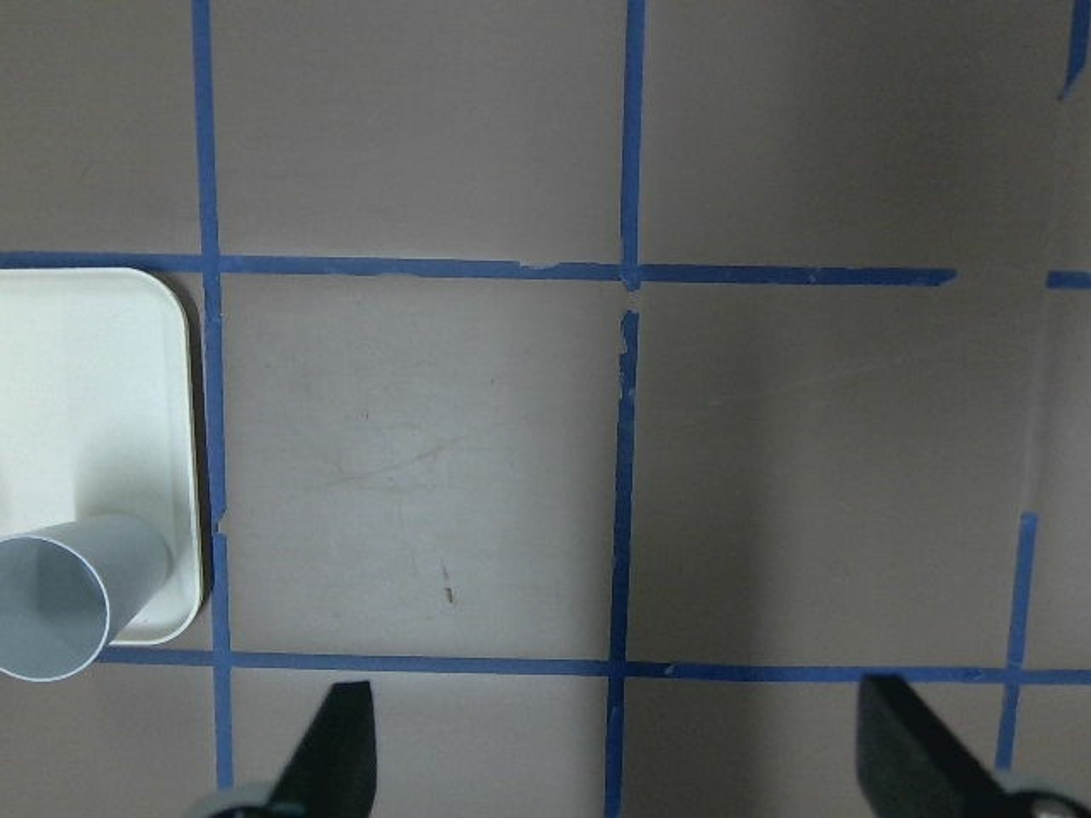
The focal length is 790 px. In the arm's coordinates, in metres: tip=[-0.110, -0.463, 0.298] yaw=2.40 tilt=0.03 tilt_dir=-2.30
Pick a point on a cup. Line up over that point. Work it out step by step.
Cup: pixel (58, 597)
Going straight down, the gripper lands at: (575, 465)
Error right in the picture: about -0.297 m
Error up in the picture: about -0.066 m
Picture right, in the arm's axes = (cos(yaw), sin(yaw)) = (cos(2.40), sin(2.40)) = (-0.737, 0.675)
Picture up, in the arm's axes = (-sin(yaw), cos(yaw)) = (-0.675, -0.737)
Move = error right * picture right + error up * picture up = -0.297 * (-0.737, 0.675) + (-0.066) * (-0.675, -0.737) = (0.263, -0.152) m
New position = tip + move = (-0.110, -0.463) + (0.263, -0.152) = (0.153, -0.615) m
Distance to move = sqrt(0.263^2 + (-0.152)^2) = 0.304 m
Lined up before moving (within 0.02 m)? 0.304 >= 0.02, so no
